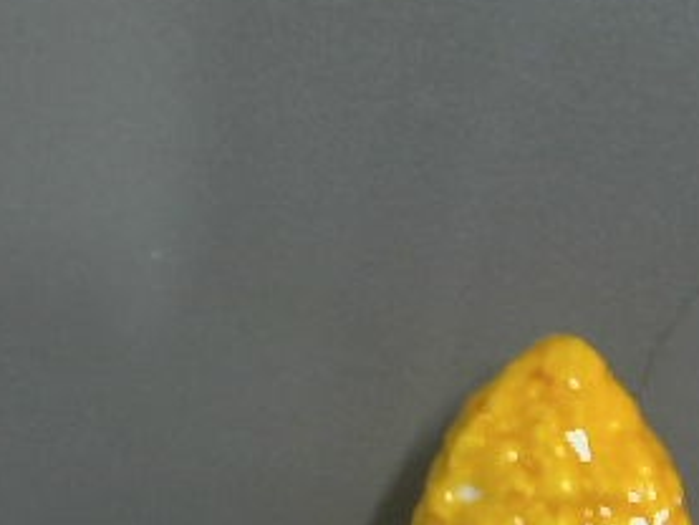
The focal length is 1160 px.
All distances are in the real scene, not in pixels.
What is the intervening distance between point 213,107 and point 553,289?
0.175 feet

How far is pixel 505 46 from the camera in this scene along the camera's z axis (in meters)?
0.158

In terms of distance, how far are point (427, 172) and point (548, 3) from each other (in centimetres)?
2.8

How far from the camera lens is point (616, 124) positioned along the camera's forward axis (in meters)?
0.159

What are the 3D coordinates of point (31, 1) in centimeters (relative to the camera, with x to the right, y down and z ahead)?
(-4.2, -3.5, 15.8)

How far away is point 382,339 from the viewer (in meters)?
0.164

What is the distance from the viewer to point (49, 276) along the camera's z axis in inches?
6.43

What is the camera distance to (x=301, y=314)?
16.4cm

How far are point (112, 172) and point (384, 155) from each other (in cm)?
3.7

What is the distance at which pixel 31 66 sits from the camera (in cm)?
15.9

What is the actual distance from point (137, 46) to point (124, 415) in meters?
0.051

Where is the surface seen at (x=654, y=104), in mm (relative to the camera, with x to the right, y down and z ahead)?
(42, -22, 159)

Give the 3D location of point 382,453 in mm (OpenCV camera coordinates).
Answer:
(5, 27, 166)

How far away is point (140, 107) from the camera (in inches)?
6.29

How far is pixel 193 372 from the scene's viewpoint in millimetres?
165

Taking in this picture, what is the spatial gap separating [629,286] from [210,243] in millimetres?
59

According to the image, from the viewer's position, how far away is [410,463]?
0.166 m
